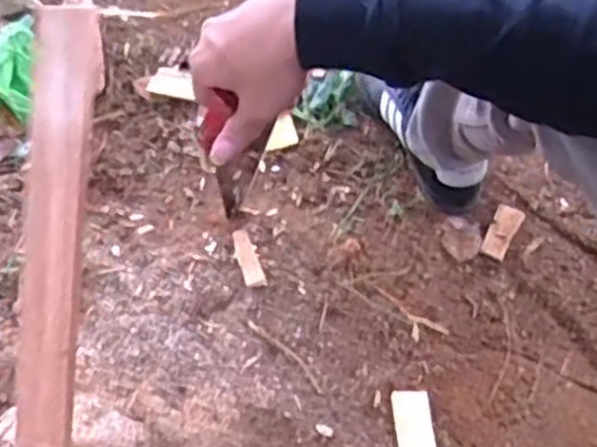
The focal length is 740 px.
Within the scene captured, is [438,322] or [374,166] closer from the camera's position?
[438,322]

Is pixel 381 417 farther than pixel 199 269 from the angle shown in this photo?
No

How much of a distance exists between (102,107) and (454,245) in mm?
547

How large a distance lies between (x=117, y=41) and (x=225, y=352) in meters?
0.59

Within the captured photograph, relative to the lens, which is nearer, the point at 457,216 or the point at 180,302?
the point at 180,302

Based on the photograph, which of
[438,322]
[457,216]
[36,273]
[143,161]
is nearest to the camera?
[36,273]

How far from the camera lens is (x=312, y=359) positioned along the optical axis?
2.529 feet

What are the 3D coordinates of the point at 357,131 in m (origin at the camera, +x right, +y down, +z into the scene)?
(0.079, -0.124, 0.991)

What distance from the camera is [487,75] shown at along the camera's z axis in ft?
1.31

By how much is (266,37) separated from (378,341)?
17.75 inches

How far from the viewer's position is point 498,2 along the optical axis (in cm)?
38.9

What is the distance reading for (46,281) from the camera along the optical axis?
48.7cm

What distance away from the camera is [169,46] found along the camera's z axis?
44.66 inches

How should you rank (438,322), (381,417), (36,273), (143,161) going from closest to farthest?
(36,273)
(381,417)
(438,322)
(143,161)

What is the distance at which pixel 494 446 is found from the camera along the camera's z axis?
754 mm

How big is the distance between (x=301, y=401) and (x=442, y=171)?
0.31 m

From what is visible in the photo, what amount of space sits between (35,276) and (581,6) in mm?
368

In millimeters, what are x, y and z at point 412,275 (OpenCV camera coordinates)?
(133, 60, 855)

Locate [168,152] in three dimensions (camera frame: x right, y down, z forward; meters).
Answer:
(-0.178, -0.097, 1.025)

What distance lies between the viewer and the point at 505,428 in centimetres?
76.5

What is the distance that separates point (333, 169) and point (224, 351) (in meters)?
0.29

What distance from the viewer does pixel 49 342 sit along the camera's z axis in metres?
0.49

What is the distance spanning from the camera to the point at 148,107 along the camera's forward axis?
108.4 centimetres
